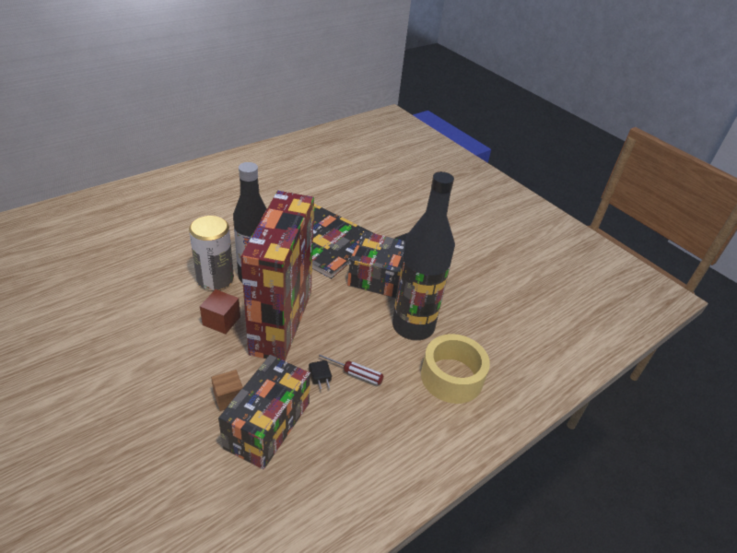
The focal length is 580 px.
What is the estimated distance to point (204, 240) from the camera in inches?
37.40

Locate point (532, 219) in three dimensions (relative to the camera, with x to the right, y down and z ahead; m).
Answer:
(0.362, -0.126, 1.282)

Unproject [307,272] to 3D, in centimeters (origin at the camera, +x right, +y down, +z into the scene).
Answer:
(-10.3, -0.7, 97.1)

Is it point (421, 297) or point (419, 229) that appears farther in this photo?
point (421, 297)

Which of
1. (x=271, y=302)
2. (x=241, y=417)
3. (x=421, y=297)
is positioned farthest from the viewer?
(x=421, y=297)

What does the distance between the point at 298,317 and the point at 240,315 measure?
0.105m

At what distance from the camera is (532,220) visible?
128.0 centimetres

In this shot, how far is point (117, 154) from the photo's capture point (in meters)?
1.223

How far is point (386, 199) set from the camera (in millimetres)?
1292

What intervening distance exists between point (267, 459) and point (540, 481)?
131.5cm

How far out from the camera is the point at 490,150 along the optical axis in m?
2.865

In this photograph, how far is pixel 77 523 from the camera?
0.712 meters

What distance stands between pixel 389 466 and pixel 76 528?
0.400 m

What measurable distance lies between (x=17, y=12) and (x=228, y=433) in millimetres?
792

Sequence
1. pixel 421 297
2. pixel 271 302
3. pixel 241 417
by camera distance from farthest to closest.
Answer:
pixel 421 297 > pixel 271 302 > pixel 241 417

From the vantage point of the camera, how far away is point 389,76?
5.172ft

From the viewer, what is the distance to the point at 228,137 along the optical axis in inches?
53.99

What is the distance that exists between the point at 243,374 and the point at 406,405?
0.257 metres

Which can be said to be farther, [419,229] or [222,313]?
[222,313]

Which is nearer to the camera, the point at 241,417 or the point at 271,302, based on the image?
the point at 241,417

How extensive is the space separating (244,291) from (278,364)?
0.116 meters

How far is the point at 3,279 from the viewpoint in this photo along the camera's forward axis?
39.63 inches

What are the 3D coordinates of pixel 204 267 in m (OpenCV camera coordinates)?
(-0.280, -0.015, 0.991)
